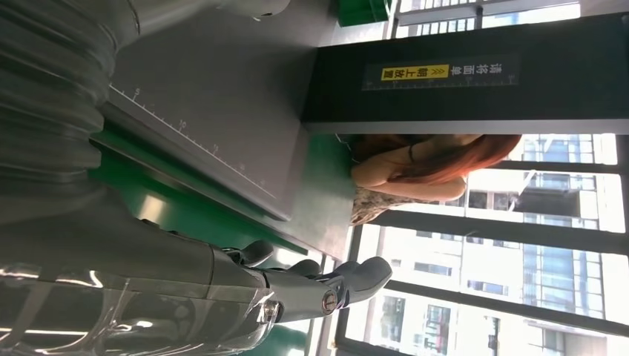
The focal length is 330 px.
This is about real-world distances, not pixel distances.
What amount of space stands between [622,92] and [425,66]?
0.18 meters

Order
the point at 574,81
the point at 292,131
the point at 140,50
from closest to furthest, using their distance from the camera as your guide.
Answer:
the point at 140,50
the point at 574,81
the point at 292,131

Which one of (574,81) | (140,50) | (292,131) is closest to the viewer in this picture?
(140,50)

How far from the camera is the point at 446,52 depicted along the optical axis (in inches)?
14.53

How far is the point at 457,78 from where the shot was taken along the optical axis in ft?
1.17

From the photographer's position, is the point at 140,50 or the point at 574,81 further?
the point at 574,81

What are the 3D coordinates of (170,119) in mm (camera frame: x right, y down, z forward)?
(-105, -43, 242)

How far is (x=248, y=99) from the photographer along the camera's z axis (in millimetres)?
322

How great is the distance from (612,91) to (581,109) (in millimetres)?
26

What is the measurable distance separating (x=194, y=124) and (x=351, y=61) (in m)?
0.24

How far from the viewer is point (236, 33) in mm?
297

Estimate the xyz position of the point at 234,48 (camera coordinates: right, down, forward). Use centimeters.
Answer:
(-7.2, -11.5, 29.6)

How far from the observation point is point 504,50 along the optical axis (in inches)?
13.42

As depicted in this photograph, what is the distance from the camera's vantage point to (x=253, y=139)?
33.7cm

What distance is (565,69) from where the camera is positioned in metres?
0.31

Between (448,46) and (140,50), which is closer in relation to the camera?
(140,50)

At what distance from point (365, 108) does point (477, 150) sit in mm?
239

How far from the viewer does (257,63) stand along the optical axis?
33.1cm

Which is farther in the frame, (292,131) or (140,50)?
(292,131)

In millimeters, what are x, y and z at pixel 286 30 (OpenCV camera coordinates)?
(-31, -166, 374)

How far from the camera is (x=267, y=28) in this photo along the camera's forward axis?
340 mm

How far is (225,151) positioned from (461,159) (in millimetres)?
392

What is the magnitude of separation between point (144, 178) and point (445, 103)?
0.993 feet
